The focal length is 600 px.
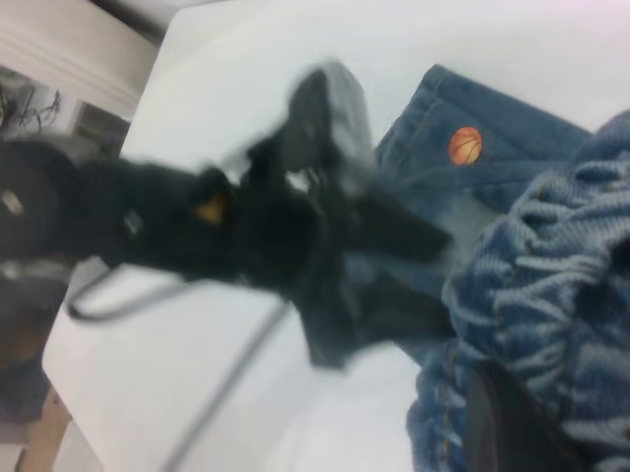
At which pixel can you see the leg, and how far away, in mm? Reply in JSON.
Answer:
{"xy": [492, 187], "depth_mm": 406}

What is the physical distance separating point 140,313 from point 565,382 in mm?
713

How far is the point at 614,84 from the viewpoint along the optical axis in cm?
37.5

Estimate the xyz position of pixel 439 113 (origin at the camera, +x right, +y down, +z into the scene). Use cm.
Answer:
(10.1, -10.0, 46.8)

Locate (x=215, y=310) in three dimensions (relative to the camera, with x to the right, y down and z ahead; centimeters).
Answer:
(-10.2, 7.5, 64.8)

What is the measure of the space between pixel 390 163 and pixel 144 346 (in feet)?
1.38

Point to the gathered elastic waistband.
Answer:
(552, 295)

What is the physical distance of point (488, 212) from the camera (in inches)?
15.71

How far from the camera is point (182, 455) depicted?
61.9cm

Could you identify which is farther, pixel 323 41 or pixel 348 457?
pixel 323 41

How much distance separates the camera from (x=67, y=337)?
939 mm

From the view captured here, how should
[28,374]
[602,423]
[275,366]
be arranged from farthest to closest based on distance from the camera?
1. [28,374]
2. [275,366]
3. [602,423]

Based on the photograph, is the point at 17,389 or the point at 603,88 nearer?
the point at 603,88

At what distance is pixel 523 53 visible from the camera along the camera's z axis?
0.44m

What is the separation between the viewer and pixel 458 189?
16.83 inches

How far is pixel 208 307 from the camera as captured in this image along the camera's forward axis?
66.0cm

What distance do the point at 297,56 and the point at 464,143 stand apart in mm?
289

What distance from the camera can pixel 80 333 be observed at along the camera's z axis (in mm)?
906

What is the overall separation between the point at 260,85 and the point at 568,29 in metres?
0.38
